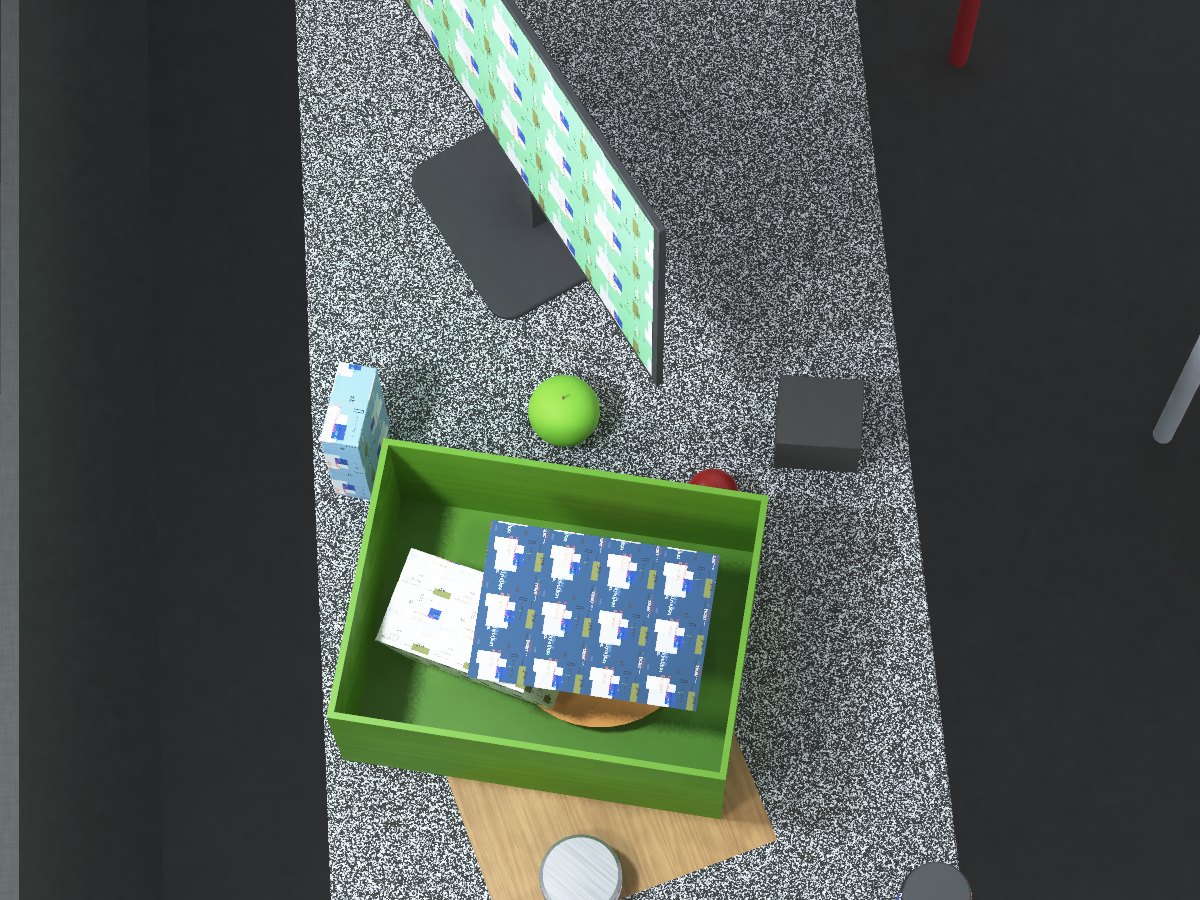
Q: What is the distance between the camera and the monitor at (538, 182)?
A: 2.93 m
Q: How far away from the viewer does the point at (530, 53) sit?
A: 2.66 m
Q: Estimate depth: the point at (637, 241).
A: 2.66 m
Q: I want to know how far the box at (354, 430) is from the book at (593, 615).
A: 0.32 m
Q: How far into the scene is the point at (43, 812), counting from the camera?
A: 2.94 m
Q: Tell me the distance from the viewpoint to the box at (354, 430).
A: 2.88 m
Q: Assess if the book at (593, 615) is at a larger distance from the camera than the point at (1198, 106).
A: no
